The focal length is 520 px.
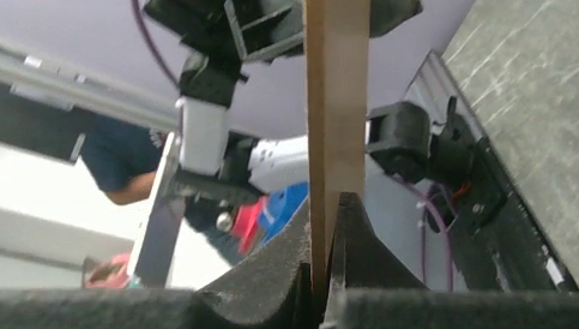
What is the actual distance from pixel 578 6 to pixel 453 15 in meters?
0.304

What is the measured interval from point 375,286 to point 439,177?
23.91 inches

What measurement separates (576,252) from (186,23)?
427mm

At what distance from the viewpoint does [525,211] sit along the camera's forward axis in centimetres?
55.6

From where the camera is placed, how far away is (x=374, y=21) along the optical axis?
43.2 cm

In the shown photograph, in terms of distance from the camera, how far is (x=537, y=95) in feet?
1.945

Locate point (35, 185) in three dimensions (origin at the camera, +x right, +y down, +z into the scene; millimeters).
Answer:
(-1706, 134, 3777)

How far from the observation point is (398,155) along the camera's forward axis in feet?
2.034

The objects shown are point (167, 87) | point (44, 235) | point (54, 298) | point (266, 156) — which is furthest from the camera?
point (44, 235)

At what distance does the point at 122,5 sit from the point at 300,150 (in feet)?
1.371

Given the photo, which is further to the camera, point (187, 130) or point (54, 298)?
point (187, 130)

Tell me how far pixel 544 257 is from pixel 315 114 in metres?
0.498

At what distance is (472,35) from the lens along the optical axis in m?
0.787

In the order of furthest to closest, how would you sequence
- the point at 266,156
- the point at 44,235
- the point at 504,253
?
1. the point at 44,235
2. the point at 266,156
3. the point at 504,253

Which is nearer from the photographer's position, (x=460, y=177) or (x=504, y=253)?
(x=504, y=253)

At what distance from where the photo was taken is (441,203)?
0.716m

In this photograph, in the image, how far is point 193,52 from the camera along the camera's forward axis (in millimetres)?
542

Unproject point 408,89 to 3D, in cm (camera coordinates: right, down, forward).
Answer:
(22.3, -14.0, 95.0)

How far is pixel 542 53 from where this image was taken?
1.985 ft

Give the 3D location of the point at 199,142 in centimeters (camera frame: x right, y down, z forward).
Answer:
(-10.8, -2.8, 65.8)

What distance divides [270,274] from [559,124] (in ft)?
1.810

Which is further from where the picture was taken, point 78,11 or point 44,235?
point 44,235

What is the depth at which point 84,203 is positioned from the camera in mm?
3800
